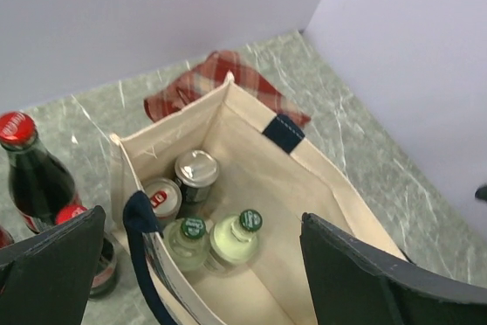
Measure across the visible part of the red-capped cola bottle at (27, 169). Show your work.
Physical size ≈ 4.4 cm
Edge pixels: (9, 181), (53, 155)
Size in the image = sqrt((53 - 9)^2 + (181 - 155)^2) = 51 px
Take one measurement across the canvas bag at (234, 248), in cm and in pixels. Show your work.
Physical size ≈ 23.5 cm
Edge pixels: (152, 309), (340, 172)
Size in the image = sqrt((340 - 152)^2 + (309 - 172)^2) = 233 px
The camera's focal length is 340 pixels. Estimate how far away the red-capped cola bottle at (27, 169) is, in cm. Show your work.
Distance from the camera = focal length * physical size / size in the image = 340 * 4.4 / 51 = 29.3 cm
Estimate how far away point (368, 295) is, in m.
0.083
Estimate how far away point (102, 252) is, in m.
0.333
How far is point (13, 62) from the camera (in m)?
0.497
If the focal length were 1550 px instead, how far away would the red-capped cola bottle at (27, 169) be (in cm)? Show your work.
Distance from the camera = focal length * physical size / size in the image = 1550 * 4.4 / 51 = 133.7 cm
